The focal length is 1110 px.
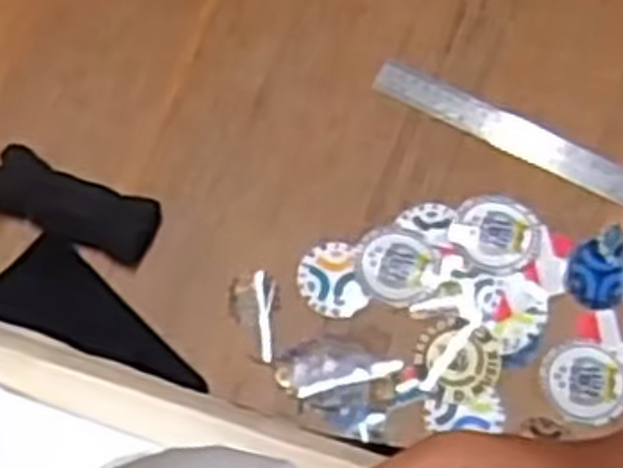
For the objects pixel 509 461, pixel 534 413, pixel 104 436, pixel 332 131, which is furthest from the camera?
pixel 332 131

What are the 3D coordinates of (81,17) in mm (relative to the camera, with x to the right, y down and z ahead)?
(-184, -174, 915)

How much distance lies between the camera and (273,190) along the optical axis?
0.838 m

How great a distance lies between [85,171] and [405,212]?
0.240 metres

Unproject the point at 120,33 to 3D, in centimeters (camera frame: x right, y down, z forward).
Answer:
(-15.3, -16.2, 91.7)

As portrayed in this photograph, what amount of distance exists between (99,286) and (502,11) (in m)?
0.371

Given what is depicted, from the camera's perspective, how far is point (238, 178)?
843 mm

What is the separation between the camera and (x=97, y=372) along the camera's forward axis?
0.633 metres

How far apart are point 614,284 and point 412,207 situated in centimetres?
15.8

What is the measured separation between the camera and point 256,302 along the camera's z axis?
2.627 feet

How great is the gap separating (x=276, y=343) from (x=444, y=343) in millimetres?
119

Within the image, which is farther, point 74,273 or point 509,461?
point 74,273

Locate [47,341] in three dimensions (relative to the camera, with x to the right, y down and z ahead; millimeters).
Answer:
(-149, 61, 646)

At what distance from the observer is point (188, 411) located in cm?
61.4

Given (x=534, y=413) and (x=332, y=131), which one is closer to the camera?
(x=534, y=413)

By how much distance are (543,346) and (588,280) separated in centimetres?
6.0

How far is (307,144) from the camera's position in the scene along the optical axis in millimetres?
852

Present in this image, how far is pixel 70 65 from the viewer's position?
0.896m

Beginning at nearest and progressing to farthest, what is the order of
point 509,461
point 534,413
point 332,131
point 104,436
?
point 509,461 → point 104,436 → point 534,413 → point 332,131

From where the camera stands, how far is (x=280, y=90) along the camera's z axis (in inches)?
34.20

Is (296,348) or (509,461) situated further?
(296,348)

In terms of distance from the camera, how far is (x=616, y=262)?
2.599ft

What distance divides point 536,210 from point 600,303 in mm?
83
